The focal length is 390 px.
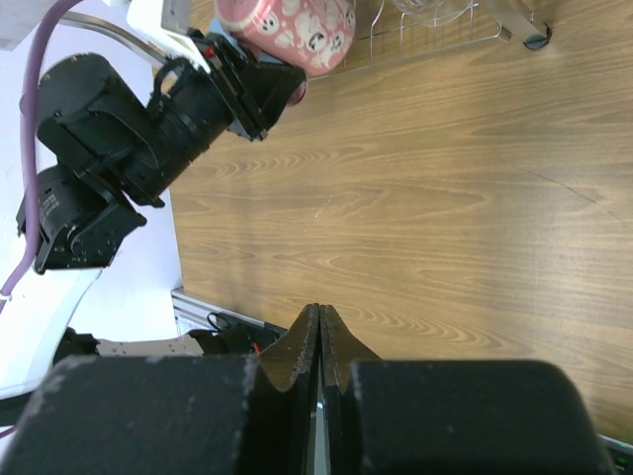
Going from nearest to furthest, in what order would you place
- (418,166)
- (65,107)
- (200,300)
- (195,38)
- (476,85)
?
(65,107) < (195,38) < (476,85) < (418,166) < (200,300)

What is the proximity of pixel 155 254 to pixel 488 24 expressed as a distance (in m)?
0.841

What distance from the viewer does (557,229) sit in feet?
1.279

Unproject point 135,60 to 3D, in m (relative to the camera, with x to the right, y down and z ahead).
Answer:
(-0.415, -0.403, 0.860)

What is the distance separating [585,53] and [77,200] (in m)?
0.460

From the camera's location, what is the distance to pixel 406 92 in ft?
1.538

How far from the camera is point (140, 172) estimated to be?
326 millimetres

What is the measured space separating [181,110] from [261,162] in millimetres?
339

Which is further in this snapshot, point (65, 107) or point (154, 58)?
point (154, 58)

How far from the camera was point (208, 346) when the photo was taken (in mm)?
686

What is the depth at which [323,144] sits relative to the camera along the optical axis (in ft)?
1.869

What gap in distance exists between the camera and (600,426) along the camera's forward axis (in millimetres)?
397

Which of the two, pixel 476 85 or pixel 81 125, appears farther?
pixel 476 85

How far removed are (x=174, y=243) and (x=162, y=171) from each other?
69.1cm

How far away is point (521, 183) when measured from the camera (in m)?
0.403

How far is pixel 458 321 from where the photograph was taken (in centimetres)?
48.3

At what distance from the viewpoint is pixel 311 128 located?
1.900 ft

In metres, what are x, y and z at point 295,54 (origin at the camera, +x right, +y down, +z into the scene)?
(-0.025, -0.183, 0.381)

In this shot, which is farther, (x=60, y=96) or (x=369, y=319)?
(x=369, y=319)

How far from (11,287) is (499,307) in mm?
493

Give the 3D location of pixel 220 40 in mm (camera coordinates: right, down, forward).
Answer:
(-84, -167, 321)

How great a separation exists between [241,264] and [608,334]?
591 millimetres

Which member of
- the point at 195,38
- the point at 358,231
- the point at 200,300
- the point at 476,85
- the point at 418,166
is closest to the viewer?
the point at 195,38
